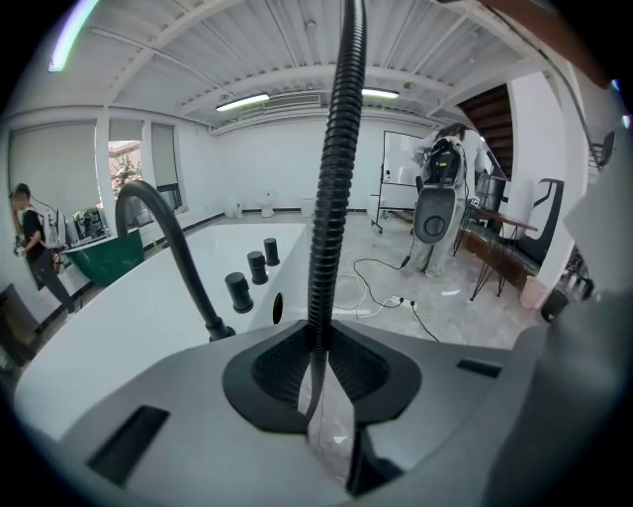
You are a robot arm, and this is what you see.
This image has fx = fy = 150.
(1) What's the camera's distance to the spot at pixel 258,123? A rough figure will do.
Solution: approx. 3.1 m
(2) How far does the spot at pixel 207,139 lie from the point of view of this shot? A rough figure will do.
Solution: approx. 3.0 m
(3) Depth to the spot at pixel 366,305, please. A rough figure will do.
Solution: approx. 1.0 m
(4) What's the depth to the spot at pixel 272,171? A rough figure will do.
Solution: approx. 3.7 m
